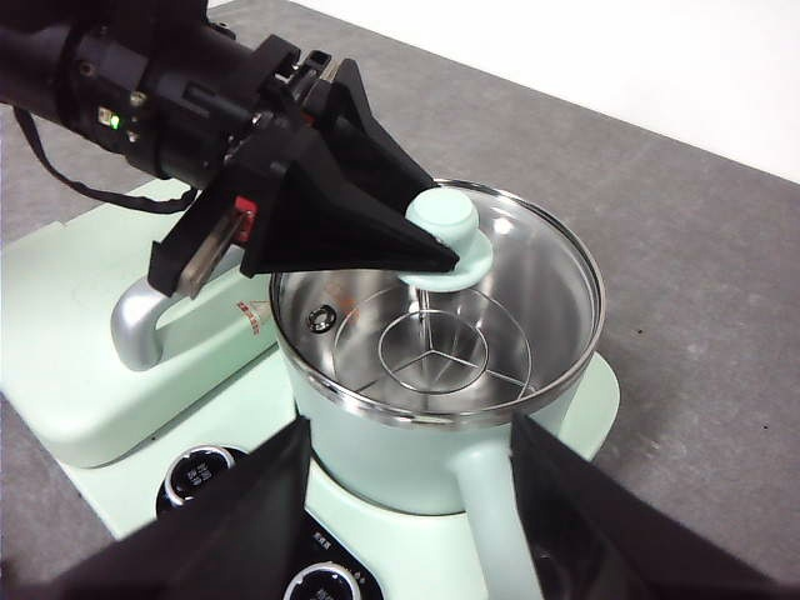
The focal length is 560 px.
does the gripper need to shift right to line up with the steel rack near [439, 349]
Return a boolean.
true
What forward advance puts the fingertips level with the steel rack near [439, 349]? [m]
~0.161 m
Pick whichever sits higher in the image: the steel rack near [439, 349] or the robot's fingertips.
the steel rack near [439, 349]
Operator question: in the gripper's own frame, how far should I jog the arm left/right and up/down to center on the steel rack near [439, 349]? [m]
0.015 m right, 0.059 m down
